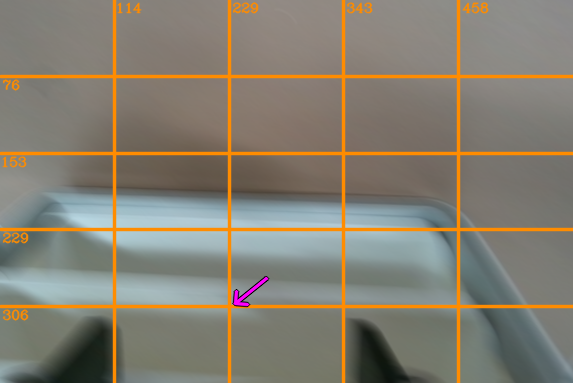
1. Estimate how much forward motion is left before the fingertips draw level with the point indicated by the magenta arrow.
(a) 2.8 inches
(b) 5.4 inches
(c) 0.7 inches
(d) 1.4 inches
d
